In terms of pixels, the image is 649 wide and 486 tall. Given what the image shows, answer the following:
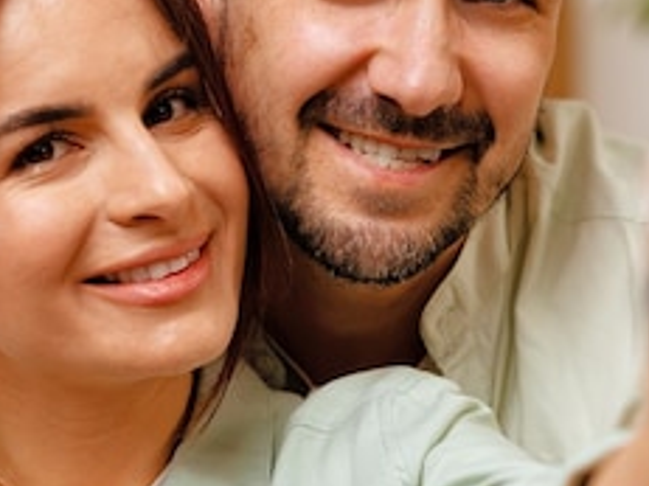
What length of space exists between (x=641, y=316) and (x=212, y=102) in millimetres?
371

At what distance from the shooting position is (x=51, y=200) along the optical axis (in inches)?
42.5

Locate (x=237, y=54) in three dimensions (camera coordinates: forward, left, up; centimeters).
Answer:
(138, 6, 14)

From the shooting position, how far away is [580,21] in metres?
2.99

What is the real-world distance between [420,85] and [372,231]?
4.4 inches

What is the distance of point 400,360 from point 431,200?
6.3 inches

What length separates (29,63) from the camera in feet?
3.61

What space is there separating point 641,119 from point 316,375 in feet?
5.72

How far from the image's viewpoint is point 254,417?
120cm

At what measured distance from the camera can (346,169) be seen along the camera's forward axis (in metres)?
1.33

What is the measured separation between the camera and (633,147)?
1.58 metres

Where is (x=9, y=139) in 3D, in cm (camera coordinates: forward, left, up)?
(109, 18, 6)

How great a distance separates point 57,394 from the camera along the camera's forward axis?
1156 millimetres

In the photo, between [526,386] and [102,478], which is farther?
[526,386]

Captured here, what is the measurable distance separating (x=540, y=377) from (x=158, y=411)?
319 millimetres

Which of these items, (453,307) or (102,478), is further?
(453,307)

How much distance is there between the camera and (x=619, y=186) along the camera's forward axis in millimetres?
1471

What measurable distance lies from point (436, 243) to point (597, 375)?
5.8 inches

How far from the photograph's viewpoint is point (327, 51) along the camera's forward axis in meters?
1.33

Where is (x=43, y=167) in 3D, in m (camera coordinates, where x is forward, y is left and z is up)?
(1.10, 0.16, 0.04)
